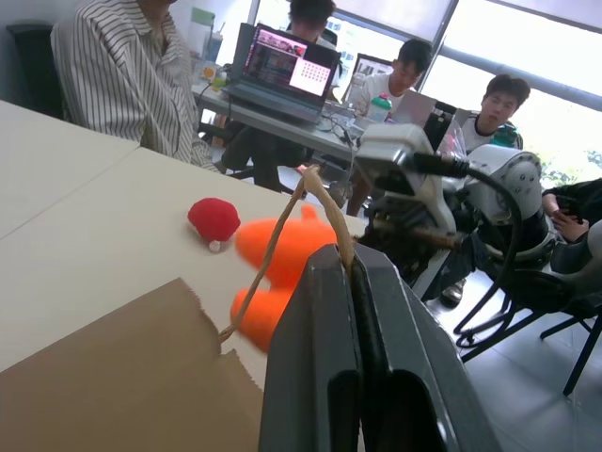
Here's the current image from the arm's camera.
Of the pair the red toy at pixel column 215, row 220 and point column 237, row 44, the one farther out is point column 237, row 44.
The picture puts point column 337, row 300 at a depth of 6.7 cm.
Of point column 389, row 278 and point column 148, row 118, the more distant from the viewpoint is point column 148, row 118.
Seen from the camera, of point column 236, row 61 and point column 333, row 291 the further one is point column 236, row 61.
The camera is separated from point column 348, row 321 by 6.3 cm.
